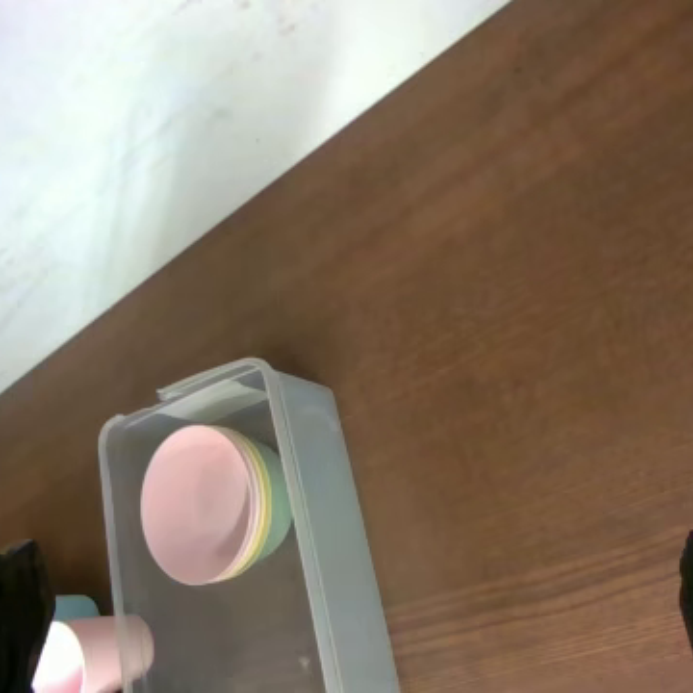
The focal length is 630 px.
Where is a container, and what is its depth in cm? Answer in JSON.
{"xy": [276, 628], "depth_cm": 50.9}
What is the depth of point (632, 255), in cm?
40.7
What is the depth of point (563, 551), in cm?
40.1
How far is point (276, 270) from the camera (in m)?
0.570
